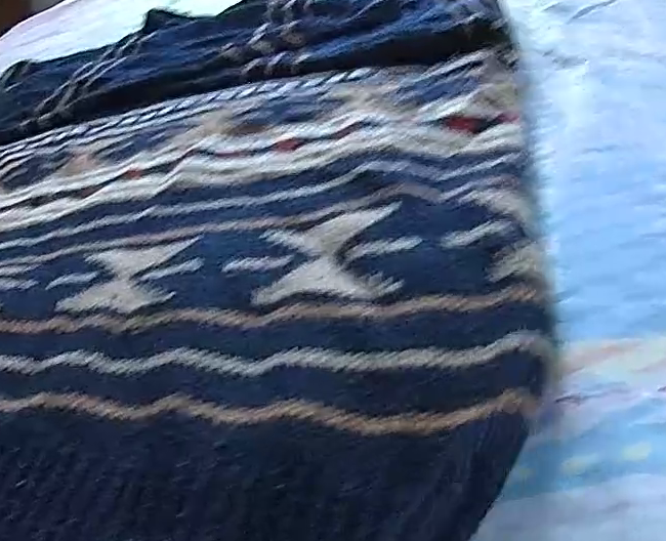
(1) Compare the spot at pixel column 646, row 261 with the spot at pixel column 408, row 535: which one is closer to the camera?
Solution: The spot at pixel column 408, row 535.
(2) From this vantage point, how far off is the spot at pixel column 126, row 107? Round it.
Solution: 41 cm.
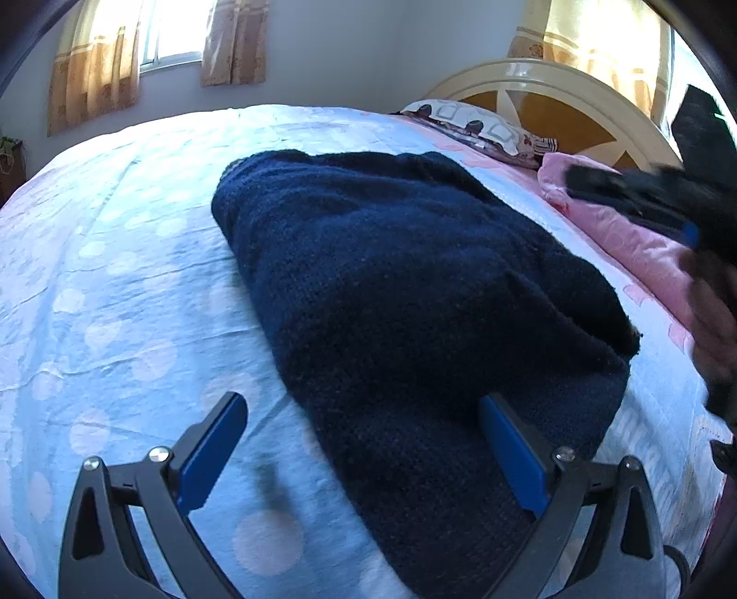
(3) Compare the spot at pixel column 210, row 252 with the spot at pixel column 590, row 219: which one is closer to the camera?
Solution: The spot at pixel column 210, row 252.
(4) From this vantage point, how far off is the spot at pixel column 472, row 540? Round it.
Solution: 7 cm.
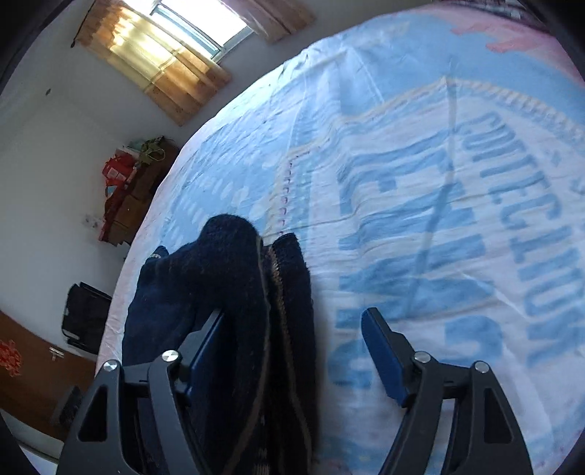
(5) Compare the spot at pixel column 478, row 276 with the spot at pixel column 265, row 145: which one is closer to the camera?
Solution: The spot at pixel column 478, row 276.
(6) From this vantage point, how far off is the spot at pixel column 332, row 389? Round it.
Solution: 11 cm.
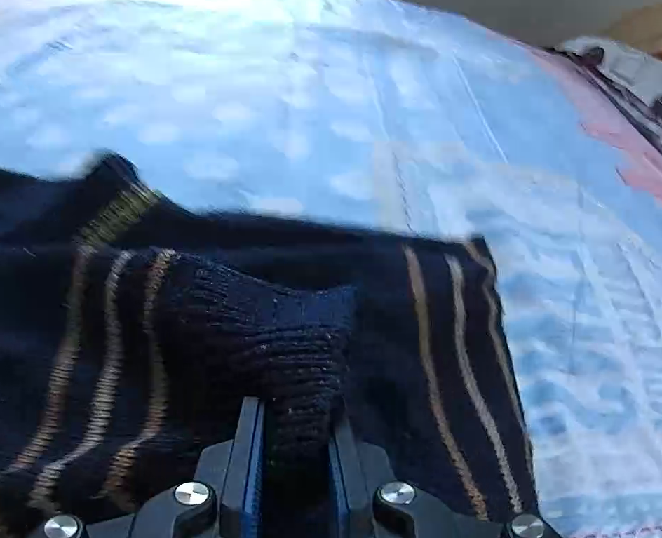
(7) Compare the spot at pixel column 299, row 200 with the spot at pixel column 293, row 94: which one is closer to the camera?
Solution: The spot at pixel column 299, row 200.
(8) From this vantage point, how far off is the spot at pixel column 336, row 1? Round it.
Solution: 75 cm.
